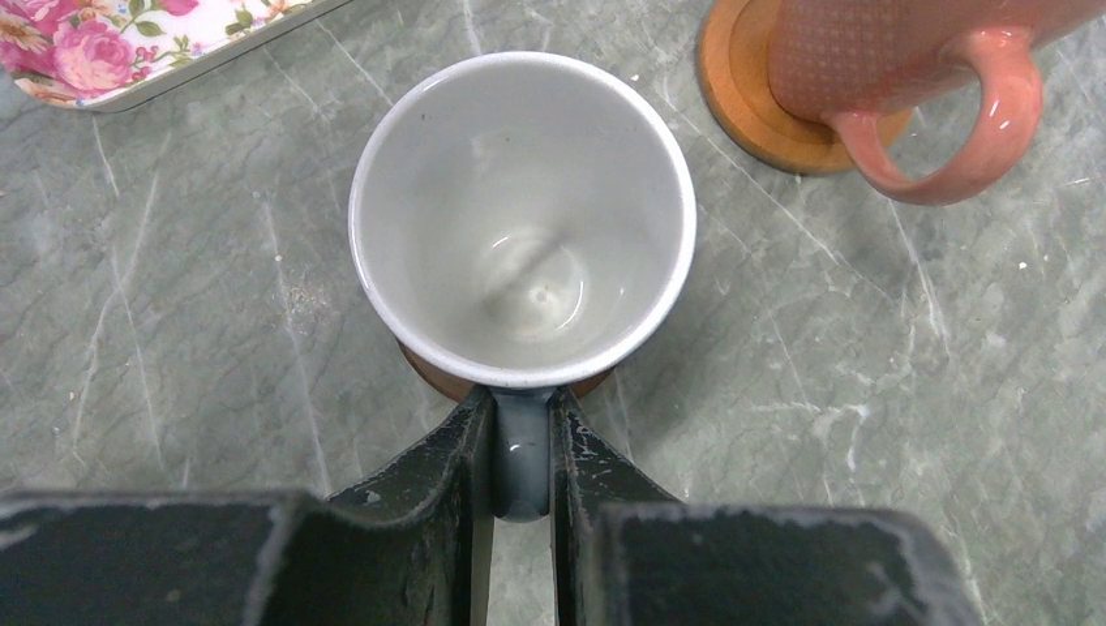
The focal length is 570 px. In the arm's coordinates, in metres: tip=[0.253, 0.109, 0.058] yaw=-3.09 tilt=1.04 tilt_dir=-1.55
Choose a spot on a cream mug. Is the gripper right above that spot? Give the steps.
Cream mug: pixel (523, 196)
Going straight down, the gripper lands at: (526, 387)
Gap right in the image ≈ -0.002 m
Gap up in the image ≈ 0.052 m
Image right, in the arm's axes = (cos(yaw), sin(yaw)) = (cos(-3.09), sin(-3.09)) = (-0.999, -0.052)
Image up, in the arm's axes = (-sin(yaw), cos(yaw)) = (0.052, -0.999)
Move = gap right * image right + gap up * image up = -0.002 * (-0.999, -0.052) + 0.052 * (0.052, -0.999) = (0.005, -0.052) m
New position = tip + move = (0.253, 0.109) + (0.005, -0.052) = (0.258, 0.057) m
Length of the move = sqrt(0.005^2 + (-0.052)^2) = 0.052 m
Lined up (within 0.02 m)? 0.052 >= 0.02, so no
